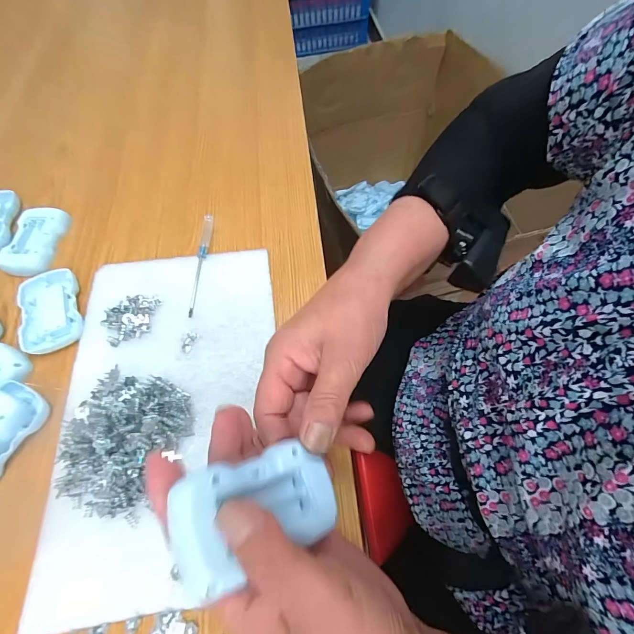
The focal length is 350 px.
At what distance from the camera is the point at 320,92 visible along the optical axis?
1012mm

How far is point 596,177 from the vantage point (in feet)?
0.68

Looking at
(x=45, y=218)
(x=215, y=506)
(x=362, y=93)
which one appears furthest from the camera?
(x=362, y=93)

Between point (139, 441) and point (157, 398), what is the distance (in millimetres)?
36

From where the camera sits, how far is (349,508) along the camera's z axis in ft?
0.88

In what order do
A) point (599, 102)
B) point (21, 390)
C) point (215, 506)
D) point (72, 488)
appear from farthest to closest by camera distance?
point (21, 390)
point (72, 488)
point (599, 102)
point (215, 506)

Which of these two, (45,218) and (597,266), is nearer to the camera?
(597,266)

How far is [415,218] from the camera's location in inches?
10.96

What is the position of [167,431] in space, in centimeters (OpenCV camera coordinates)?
(-12.1, 9.2, 28.6)

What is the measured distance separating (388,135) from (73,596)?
4.559ft

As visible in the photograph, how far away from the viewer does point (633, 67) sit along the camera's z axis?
0.632 feet

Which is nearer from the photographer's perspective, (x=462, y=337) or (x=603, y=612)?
(x=603, y=612)

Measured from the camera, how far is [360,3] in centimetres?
167.0

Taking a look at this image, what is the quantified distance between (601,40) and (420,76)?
1025mm

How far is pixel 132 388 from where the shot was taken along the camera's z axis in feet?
1.01

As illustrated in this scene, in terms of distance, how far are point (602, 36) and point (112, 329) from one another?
1.425 feet

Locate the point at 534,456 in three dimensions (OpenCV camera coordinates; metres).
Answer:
(0.136, 0.087, 0.221)

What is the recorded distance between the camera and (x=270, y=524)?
0.15 metres

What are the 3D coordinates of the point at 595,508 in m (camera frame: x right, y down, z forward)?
(0.144, 0.099, 0.183)

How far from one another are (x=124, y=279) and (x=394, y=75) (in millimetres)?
1039

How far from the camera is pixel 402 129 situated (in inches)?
49.60

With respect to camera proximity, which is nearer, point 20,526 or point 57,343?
point 20,526
